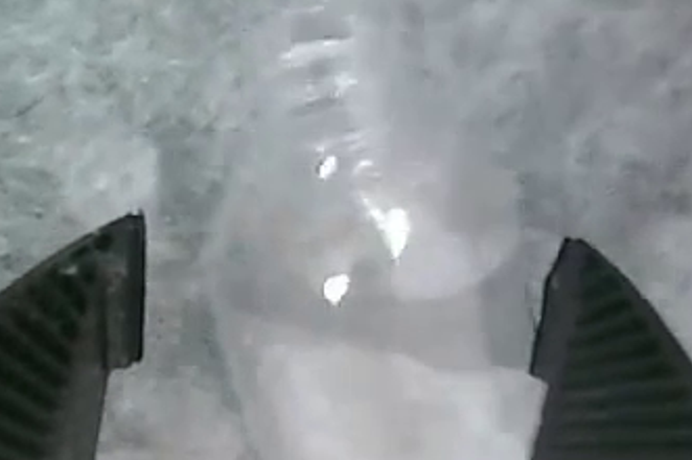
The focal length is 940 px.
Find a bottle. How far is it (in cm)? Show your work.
Pixel: (360, 243)
Edges: (219, 324), (524, 287)
Apparent size = sqrt((524 - 219)**2 + (324 - 287)**2) = 307 px
Actual size ~ 5.0 cm
Depth = focal length * actual size / apparent size = 940 * 5.0 / 307 = 15.3 cm
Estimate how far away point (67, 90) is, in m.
0.136
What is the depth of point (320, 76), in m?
0.139
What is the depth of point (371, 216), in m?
0.147
